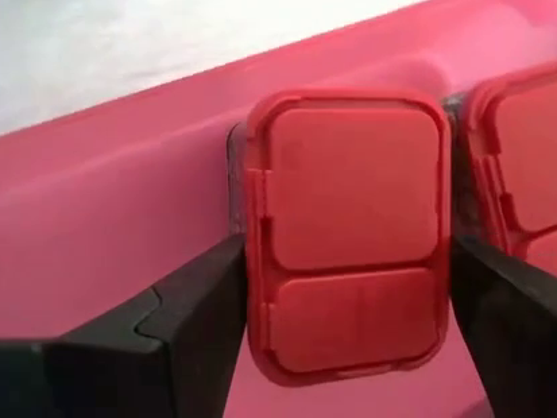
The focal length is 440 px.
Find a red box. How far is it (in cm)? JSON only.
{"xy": [347, 251], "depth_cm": 10.2}
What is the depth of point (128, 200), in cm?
17.5
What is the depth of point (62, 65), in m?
0.169
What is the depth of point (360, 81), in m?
0.187
